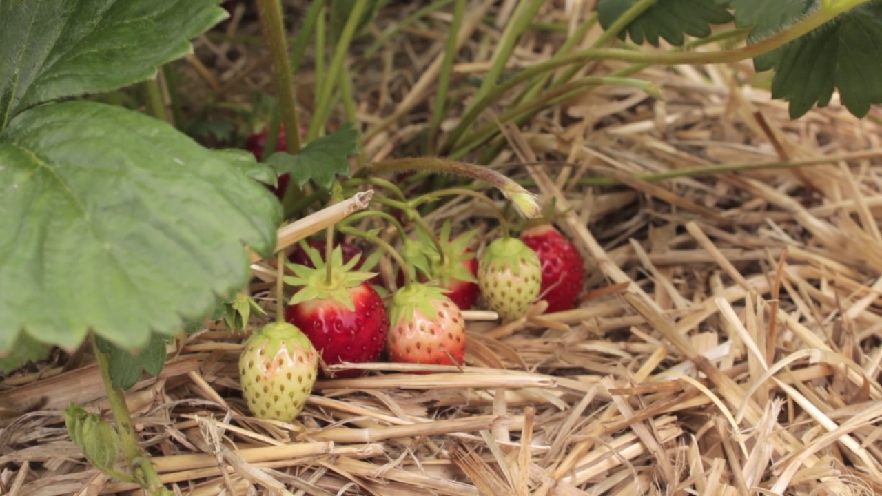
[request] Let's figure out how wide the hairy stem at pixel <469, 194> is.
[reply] 0.2 cm.
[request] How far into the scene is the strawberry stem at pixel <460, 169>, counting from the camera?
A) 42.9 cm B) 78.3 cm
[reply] A)
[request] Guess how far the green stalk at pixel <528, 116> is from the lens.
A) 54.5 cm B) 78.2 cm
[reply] A)
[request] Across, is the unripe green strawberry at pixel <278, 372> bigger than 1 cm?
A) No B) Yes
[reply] B)
